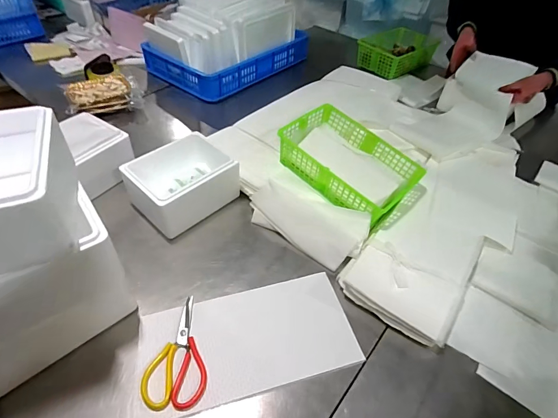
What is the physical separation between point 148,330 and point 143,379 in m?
0.088

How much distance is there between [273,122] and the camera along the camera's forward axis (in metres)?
1.086

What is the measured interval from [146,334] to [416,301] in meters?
0.526

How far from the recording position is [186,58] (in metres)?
1.198

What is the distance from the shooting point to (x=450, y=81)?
1173mm

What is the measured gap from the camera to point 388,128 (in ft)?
3.605

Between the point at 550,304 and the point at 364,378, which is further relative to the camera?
the point at 550,304

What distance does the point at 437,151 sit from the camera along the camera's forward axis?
101.5 cm

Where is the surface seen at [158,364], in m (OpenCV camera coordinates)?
(-0.214, 0.276, 0.617)

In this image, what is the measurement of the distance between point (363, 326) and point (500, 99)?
79.9 cm

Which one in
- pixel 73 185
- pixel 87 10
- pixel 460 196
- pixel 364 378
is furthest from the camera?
pixel 87 10

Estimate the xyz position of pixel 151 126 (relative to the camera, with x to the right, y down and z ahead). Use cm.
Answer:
(-41.9, -27.2, 114.4)

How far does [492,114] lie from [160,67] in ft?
3.692

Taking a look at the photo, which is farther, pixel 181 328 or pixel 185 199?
pixel 185 199

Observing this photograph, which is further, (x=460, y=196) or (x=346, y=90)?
(x=346, y=90)

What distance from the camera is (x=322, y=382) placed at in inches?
24.27

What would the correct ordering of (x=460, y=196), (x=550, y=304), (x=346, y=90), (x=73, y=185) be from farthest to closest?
1. (x=346, y=90)
2. (x=460, y=196)
3. (x=550, y=304)
4. (x=73, y=185)

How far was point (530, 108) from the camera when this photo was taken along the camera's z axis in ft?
3.775

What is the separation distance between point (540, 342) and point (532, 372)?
0.069 meters

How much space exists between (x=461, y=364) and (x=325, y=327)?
25.1 cm

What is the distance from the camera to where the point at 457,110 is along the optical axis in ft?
3.749

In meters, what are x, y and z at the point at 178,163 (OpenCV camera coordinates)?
(-0.258, -0.117, 0.897)

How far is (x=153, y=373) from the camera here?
607 mm
